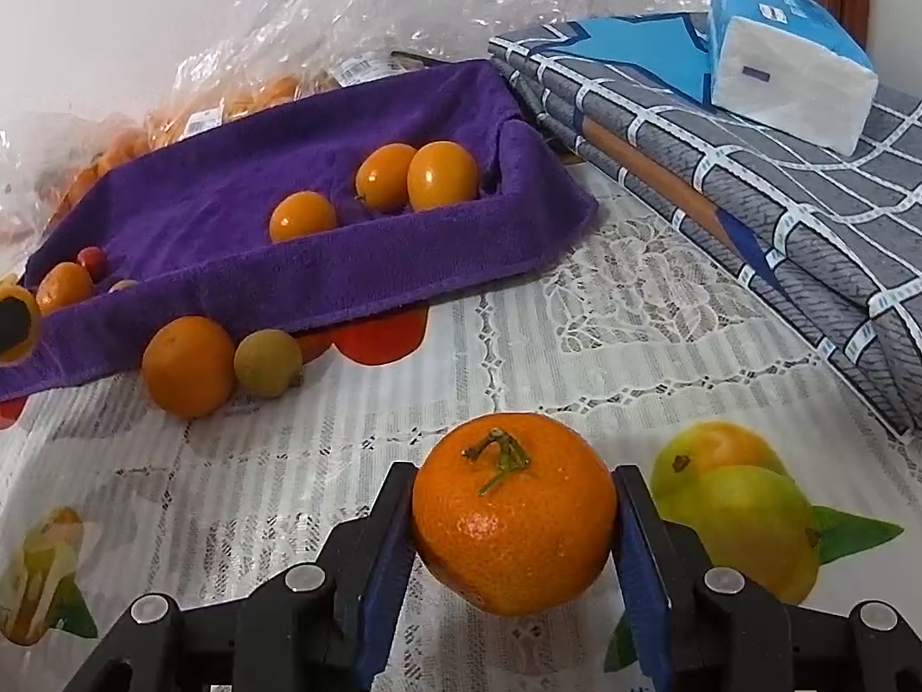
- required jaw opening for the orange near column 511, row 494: 3.8 cm
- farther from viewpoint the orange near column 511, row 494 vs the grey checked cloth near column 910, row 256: the grey checked cloth
